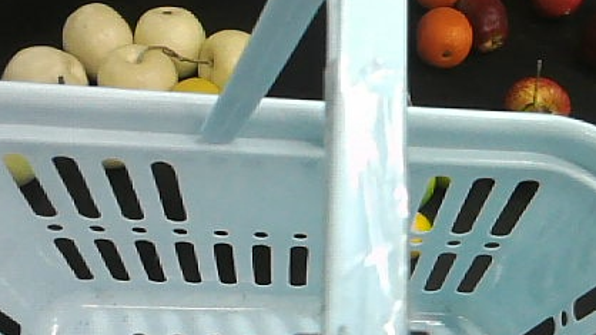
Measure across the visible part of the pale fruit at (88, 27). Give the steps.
Physical size ≈ 6.3 cm
Edges: (73, 11), (110, 51)
Apparent size = √((110 - 73)² + (51 - 11)²) = 54 px
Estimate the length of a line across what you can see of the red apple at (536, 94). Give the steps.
Physical size ≈ 7.2 cm
Edges: (507, 92), (568, 97)
Apparent size = √((568 - 507)² + (97 - 92)²) = 61 px
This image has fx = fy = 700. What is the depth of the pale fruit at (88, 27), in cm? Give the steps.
Depth = focal length · physical size / apparent size = 700 · 6.3 / 54 = 81.7 cm
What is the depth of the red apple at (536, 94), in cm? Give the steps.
Depth = focal length · physical size / apparent size = 700 · 7.2 / 61 = 82.6 cm
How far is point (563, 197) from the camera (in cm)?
25.4
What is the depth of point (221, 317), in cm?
35.1
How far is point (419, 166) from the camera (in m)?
0.245
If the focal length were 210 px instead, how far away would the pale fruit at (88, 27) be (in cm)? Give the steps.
Depth = focal length · physical size / apparent size = 210 · 6.3 / 54 = 24.5 cm
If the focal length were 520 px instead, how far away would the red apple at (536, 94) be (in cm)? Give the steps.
Depth = focal length · physical size / apparent size = 520 · 7.2 / 61 = 61.4 cm
